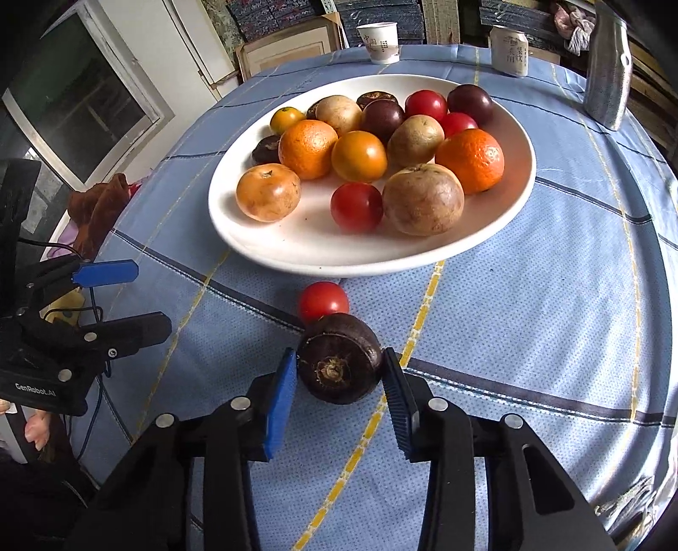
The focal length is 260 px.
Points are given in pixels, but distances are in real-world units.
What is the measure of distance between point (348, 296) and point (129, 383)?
0.711ft

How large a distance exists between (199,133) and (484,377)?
52.8 centimetres

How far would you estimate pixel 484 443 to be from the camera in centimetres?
6.2

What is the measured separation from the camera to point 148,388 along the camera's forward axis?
0.161m

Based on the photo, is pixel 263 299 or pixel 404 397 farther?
pixel 263 299

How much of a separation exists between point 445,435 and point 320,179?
186 millimetres

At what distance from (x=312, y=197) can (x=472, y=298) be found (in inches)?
5.11

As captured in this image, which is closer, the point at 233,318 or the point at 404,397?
the point at 404,397

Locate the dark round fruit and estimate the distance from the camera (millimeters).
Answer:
(339, 358), 108 millimeters

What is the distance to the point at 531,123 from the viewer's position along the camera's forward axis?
7.11 inches

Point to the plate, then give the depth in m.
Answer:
[297, 250], 0.157 m

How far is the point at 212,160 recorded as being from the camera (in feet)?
0.963

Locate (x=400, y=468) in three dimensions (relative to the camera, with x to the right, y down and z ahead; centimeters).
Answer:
(2.9, 8.7, 10.2)

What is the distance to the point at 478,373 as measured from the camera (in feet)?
0.369

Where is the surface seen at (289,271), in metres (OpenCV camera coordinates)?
(-0.025, -0.009, 0.123)

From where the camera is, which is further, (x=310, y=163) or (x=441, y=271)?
(x=310, y=163)

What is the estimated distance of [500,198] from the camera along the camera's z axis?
12.1 cm

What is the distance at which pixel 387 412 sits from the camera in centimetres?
11.7

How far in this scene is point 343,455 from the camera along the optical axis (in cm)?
11.2
